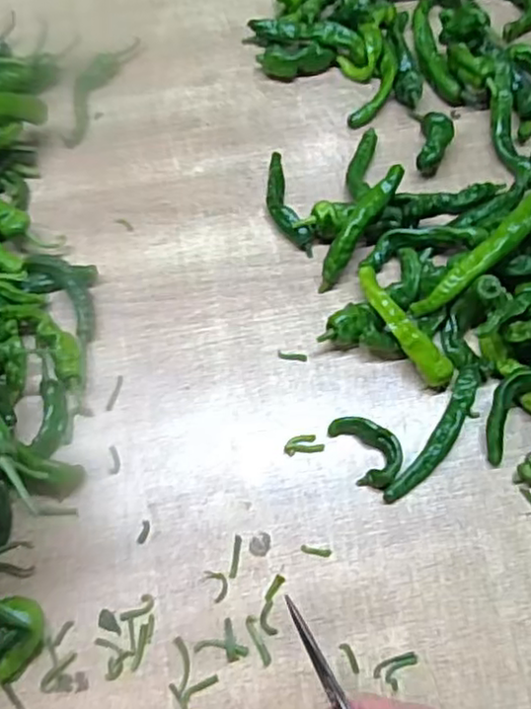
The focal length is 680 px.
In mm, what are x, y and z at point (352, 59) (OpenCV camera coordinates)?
(93, -314, 738)

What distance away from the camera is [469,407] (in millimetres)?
588

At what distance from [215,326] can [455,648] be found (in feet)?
1.098

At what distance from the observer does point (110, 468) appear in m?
0.573

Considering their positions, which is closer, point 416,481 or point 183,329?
point 416,481

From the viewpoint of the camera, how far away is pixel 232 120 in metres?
0.729

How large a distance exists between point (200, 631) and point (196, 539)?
0.070 meters

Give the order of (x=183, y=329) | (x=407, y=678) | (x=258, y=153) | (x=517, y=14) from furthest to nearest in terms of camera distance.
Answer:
(x=517, y=14)
(x=258, y=153)
(x=183, y=329)
(x=407, y=678)

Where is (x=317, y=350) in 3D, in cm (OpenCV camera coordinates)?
(4.7, -0.4, 61.9)

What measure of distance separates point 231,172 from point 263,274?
124 mm

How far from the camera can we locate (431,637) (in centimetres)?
51.8

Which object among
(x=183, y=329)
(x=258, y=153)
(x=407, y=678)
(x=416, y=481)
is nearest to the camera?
(x=407, y=678)

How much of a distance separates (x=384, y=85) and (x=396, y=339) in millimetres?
304

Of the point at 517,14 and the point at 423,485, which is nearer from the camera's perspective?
the point at 423,485

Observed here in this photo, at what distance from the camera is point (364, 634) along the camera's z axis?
0.520m

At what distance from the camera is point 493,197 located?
673 mm

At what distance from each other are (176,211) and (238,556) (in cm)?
33.7

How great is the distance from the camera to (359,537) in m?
0.549

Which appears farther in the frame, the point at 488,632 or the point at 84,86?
the point at 84,86

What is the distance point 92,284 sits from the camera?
25.44 inches

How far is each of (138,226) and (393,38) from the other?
35.9cm

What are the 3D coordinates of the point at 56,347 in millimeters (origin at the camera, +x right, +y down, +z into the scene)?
(-184, -6, 600)

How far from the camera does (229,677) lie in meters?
0.508
